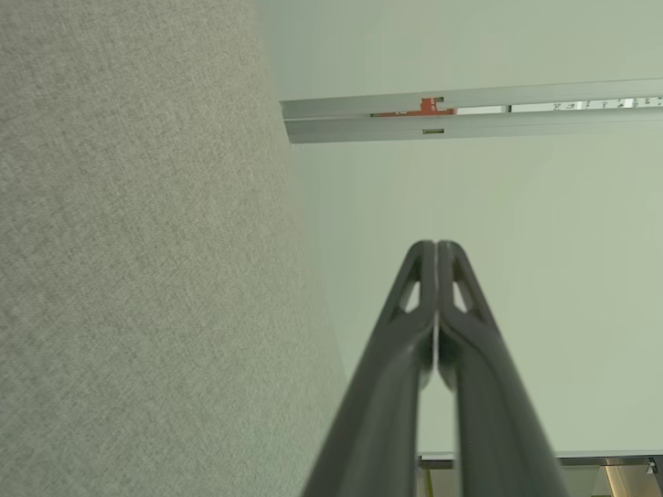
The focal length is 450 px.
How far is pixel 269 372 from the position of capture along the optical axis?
1.143ft

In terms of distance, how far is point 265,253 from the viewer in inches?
13.64

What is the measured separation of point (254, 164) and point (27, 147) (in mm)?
170

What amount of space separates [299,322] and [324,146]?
0.433 meters

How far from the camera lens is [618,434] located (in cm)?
101.5

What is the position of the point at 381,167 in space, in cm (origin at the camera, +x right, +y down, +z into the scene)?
(8.8, -14.1, 76.6)

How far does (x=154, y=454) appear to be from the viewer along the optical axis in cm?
23.3

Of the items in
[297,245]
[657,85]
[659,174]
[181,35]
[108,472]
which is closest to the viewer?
[108,472]

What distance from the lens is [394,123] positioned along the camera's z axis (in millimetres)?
717

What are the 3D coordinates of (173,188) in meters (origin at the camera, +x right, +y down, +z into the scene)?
(-0.079, -0.031, 0.246)

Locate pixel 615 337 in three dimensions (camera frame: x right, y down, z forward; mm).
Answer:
(609, 196, 868)

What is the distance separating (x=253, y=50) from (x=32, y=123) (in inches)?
7.81

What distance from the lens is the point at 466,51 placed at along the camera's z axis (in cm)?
62.4

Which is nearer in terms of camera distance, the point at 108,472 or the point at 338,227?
the point at 108,472

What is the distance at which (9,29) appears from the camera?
166 millimetres

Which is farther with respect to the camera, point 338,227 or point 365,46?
point 338,227

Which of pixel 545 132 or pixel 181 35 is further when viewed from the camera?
pixel 545 132

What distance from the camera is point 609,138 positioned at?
2.118 feet

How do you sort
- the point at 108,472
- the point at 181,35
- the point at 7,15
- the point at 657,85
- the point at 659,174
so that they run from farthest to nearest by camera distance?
the point at 659,174, the point at 657,85, the point at 181,35, the point at 108,472, the point at 7,15

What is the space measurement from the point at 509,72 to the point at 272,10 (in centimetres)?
36.3

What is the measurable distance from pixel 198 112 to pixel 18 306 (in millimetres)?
141

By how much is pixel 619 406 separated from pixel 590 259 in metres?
0.451

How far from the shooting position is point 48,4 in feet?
0.587
